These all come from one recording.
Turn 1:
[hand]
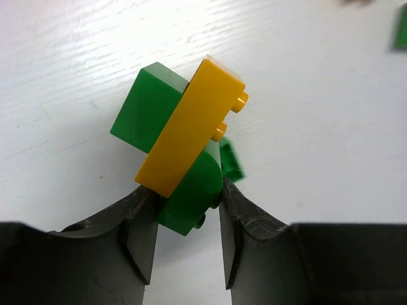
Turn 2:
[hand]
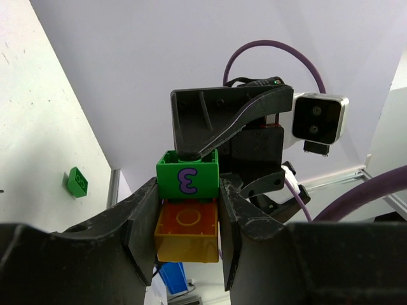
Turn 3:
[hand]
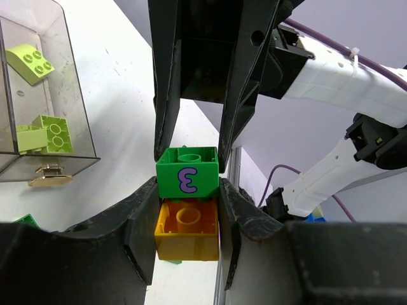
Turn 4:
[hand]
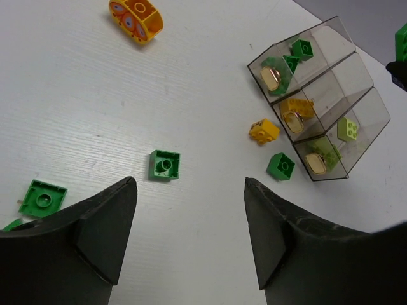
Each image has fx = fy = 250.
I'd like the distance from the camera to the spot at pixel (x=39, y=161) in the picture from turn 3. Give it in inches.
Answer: Relative to the camera, the spot at pixel (x=39, y=161) in the picture from turn 3 sits at a depth of 9.1 inches.
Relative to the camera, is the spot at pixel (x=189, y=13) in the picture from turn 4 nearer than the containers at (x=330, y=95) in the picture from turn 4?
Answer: Yes.
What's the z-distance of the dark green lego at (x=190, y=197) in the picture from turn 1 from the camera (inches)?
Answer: The depth of the dark green lego at (x=190, y=197) in the picture from turn 1 is 4.8 inches.
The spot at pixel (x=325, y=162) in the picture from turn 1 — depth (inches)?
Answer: The spot at pixel (x=325, y=162) in the picture from turn 1 lies at roughly 8.8 inches from the camera.
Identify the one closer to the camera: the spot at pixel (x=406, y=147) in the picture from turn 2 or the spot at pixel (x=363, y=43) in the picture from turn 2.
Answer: Of the spot at pixel (x=406, y=147) in the picture from turn 2 and the spot at pixel (x=363, y=43) in the picture from turn 2, nearest the camera position is the spot at pixel (x=363, y=43) in the picture from turn 2.
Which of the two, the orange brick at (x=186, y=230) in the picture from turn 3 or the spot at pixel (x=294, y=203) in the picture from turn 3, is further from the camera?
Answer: Of the orange brick at (x=186, y=230) in the picture from turn 3 and the spot at pixel (x=294, y=203) in the picture from turn 3, the camera is farther from the spot at pixel (x=294, y=203) in the picture from turn 3.
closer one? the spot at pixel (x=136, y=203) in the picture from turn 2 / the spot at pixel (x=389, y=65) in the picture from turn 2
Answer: Of the spot at pixel (x=136, y=203) in the picture from turn 2 and the spot at pixel (x=389, y=65) in the picture from turn 2, the shallower in depth is the spot at pixel (x=136, y=203) in the picture from turn 2.
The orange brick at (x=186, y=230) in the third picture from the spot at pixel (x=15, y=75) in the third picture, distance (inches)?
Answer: distance from the orange brick at (x=186, y=230) in the third picture to the spot at pixel (x=15, y=75) in the third picture is roughly 12.3 inches
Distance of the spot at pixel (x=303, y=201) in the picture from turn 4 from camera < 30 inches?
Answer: Yes.
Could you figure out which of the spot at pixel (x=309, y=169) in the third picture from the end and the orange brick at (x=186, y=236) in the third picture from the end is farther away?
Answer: Comparing the orange brick at (x=186, y=236) in the third picture from the end and the spot at pixel (x=309, y=169) in the third picture from the end, the more distant object is the spot at pixel (x=309, y=169) in the third picture from the end.
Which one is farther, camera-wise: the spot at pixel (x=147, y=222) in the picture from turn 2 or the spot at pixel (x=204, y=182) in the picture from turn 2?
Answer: Ranking the spot at pixel (x=147, y=222) in the picture from turn 2 and the spot at pixel (x=204, y=182) in the picture from turn 2 by depth, the farther comes out as the spot at pixel (x=204, y=182) in the picture from turn 2.
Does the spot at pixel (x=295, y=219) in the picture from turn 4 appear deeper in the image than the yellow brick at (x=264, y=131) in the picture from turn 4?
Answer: No.
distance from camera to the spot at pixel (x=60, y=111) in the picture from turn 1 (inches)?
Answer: The camera sees the spot at pixel (x=60, y=111) in the picture from turn 1 at a depth of 6.6 inches.
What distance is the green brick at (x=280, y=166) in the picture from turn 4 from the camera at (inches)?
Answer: Relative to the camera, the green brick at (x=280, y=166) in the picture from turn 4 sits at a depth of 15.3 inches.
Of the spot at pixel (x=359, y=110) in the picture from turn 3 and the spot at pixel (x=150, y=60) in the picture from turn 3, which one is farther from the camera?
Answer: Between the spot at pixel (x=150, y=60) in the picture from turn 3 and the spot at pixel (x=359, y=110) in the picture from turn 3, the more distant from the lens is the spot at pixel (x=150, y=60) in the picture from turn 3.
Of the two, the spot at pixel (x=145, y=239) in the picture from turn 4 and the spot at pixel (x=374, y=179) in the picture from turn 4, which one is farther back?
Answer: Depth comparison of the spot at pixel (x=145, y=239) in the picture from turn 4 and the spot at pixel (x=374, y=179) in the picture from turn 4: the farther is the spot at pixel (x=374, y=179) in the picture from turn 4.
